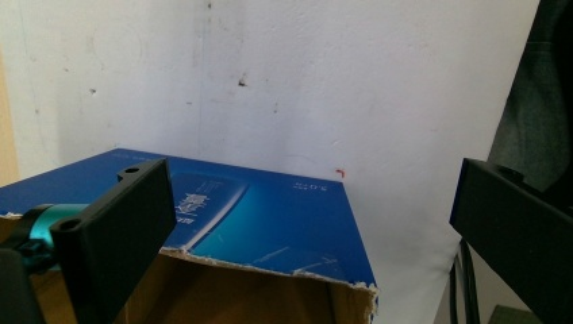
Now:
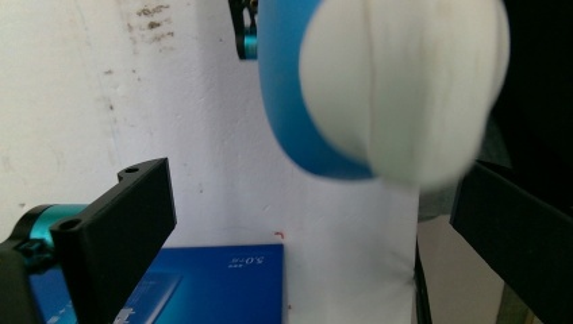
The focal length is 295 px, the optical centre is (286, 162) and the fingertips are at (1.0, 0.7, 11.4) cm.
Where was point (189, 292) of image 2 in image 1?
[256, 200]
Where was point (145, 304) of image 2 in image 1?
[218, 197]
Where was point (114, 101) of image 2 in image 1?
[213, 1]
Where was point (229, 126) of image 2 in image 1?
[321, 49]
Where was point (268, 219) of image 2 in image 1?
[333, 154]
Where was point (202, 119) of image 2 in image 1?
[296, 36]
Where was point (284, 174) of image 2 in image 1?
[361, 111]
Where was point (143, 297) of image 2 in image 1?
[214, 191]
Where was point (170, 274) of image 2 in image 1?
[237, 181]
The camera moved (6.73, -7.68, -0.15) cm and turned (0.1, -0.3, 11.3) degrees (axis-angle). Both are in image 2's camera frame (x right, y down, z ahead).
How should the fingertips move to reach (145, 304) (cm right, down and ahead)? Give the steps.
Same point in image 1: (218, 197)
Lens distortion: small
Without the rotation = (218, 197) rotated by (-0.1, 0.3, -11.3) degrees = (228, 210)
Disparity in y = 210 - 304 = -94 px
Pixels from centre = 210 - 162 = 48 px
Depth = (focal length * move down - pixels from centre * move ahead) / disparity = (295 * (-7.68) - 48 * (-0.15)) / (-94) = (-2265.6 - (-7.2)) / (-94) = -2258.4 / (-94) = 24.0 cm
Right of the camera: about -11.7 cm
Down from the camera: about 11.7 cm
Offset = (right, down, depth) - fingertips = (-11.7, 11.7, 24.0) - (1.0, 0.7, 11.4) = (-12.7, 11.0, 12.6) cm
Between the fingers? no
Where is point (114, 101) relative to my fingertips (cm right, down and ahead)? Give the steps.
Same point in image 1: (213, 1)
Lens distortion: small
Without the rotation = (213, 1) rotated by (-0.1, 0.3, -11.3) degrees = (185, 19)
Disparity in y = 19 - 101 = -82 px
Pixels from centre = 19 - 162 = -143 px
Depth = (focal length * move down - pixels from centre * move ahead) / disparity = (295 * (-7.68) - (-143) * (-0.15)) / (-82) = (-2265.6 - 21.45) / (-82) = -2287.05 / (-82) = 27.9 cm
Right of the camera: about -16.5 cm
Down from the camera: about -5.8 cm
Offset = (right, down, depth) - fingertips = (-16.5, -5.8, 27.9) - (1.0, 0.7, 11.4) = (-17.5, -6.5, 16.5) cm
Between the fingers? no
